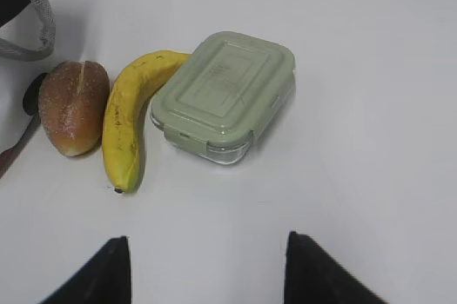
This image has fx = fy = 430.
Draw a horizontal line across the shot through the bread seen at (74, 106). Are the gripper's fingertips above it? no
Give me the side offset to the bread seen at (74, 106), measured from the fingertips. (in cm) left: 12.1 cm
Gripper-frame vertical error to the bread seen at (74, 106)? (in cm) down: 3.5 cm
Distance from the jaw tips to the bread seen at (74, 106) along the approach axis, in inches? 12.0 in
